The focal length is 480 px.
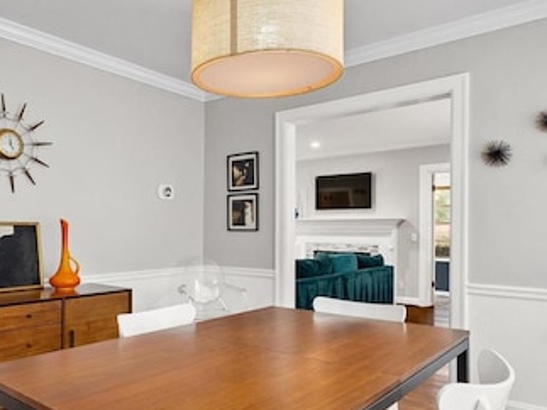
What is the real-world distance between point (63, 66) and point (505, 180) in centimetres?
303

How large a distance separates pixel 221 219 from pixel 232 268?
1.54ft

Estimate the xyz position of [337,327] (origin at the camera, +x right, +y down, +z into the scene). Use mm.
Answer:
(263, 532, 2094)

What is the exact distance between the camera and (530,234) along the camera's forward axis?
10.4 feet

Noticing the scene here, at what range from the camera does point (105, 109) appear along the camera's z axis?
361 cm

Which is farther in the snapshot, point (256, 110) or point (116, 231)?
point (256, 110)

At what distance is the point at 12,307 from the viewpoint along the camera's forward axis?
7.79ft

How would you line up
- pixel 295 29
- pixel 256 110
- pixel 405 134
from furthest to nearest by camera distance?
pixel 405 134 > pixel 256 110 > pixel 295 29

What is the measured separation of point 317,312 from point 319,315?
5.6 inches

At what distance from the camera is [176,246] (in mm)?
4205

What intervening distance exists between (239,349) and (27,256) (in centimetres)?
197

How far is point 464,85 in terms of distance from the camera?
3.38m

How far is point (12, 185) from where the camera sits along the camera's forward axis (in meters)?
2.92

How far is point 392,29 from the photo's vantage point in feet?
11.3

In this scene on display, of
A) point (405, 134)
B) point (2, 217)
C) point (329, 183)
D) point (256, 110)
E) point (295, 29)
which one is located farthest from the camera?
point (329, 183)

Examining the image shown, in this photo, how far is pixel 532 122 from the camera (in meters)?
3.19

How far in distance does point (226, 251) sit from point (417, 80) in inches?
81.1

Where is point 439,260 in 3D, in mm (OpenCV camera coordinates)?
(2824, 996, 8914)

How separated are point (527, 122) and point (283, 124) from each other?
170 cm

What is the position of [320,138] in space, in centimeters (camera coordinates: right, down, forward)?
(62, -94, 713)

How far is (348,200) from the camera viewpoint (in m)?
8.40

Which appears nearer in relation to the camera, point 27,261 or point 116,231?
point 27,261
